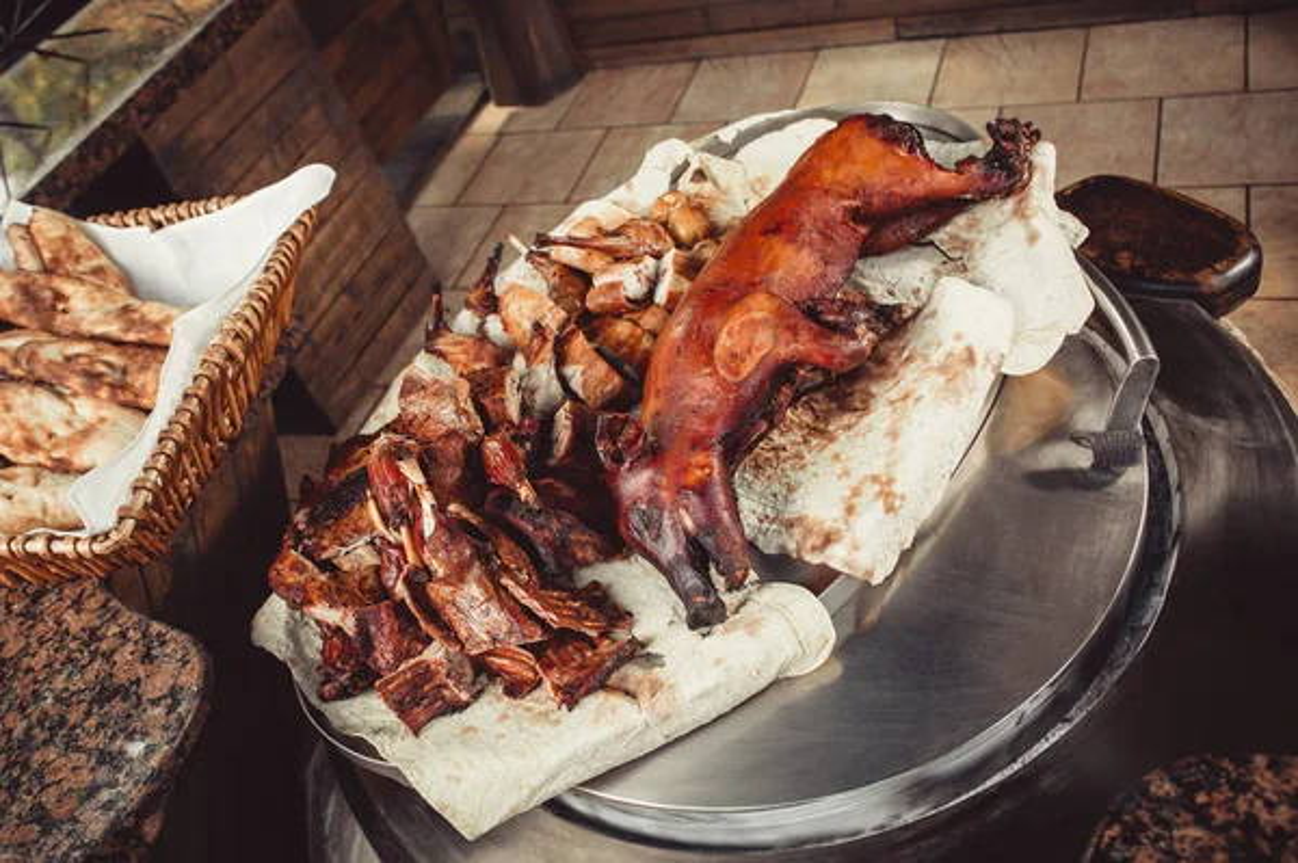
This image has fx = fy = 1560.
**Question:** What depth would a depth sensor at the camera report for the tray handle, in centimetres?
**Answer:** 115.2 cm

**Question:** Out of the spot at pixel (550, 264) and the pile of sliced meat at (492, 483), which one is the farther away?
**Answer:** The spot at pixel (550, 264)

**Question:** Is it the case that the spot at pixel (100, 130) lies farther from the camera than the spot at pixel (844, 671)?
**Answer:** Yes

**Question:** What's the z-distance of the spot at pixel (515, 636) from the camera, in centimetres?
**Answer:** 112.0 cm

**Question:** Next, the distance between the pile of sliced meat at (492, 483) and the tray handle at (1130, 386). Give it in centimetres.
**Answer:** 48.8 cm

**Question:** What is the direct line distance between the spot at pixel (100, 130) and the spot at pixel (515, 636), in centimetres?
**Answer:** 100.4 cm

